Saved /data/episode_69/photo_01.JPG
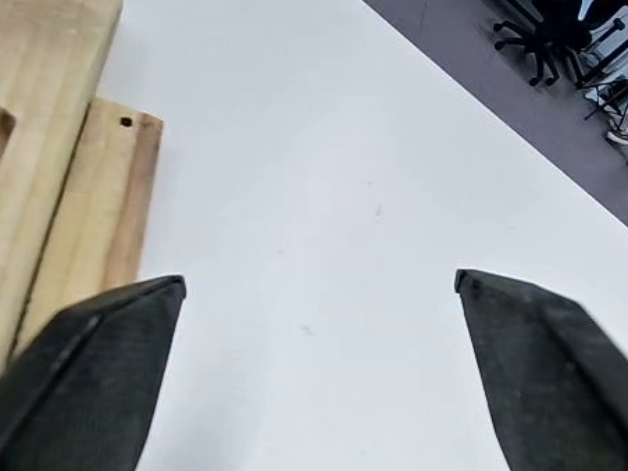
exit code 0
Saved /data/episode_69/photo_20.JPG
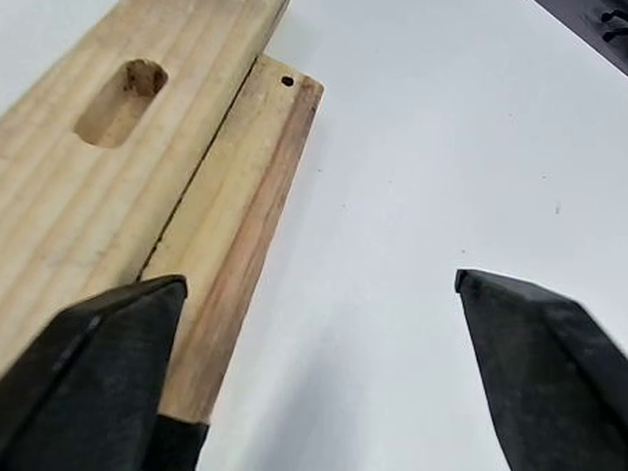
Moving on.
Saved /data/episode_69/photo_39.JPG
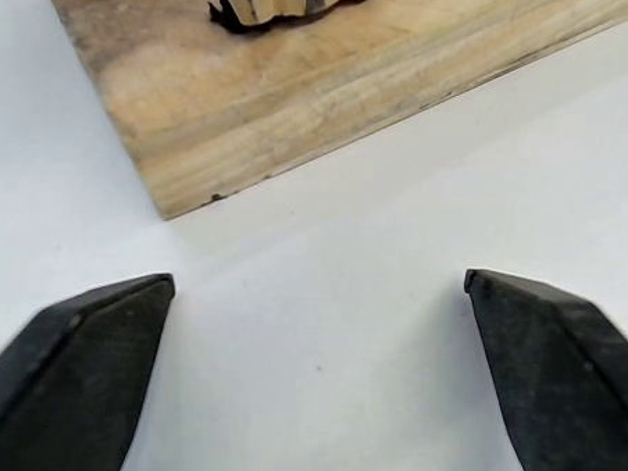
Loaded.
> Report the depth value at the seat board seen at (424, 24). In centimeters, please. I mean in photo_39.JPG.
That's 11 centimetres.
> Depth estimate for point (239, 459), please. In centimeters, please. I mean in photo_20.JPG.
Roughly 11 centimetres.
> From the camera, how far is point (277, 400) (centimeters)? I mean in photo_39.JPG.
I'd estimate 9 centimetres.
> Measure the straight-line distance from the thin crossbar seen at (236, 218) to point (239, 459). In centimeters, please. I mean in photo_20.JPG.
That's roughly 7 centimetres.
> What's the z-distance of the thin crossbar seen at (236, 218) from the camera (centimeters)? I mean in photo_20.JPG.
Depth: 12 centimetres.
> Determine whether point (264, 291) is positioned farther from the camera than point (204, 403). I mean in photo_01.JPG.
yes
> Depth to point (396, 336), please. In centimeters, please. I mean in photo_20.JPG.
Roughly 14 centimetres from the viewpoint.
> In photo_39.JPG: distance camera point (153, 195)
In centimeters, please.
It's roughly 11 centimetres from the lens.
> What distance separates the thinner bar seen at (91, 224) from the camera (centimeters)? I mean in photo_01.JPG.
Depth: 13 centimetres.
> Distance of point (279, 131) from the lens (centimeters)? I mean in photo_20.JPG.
Depth: 14 centimetres.
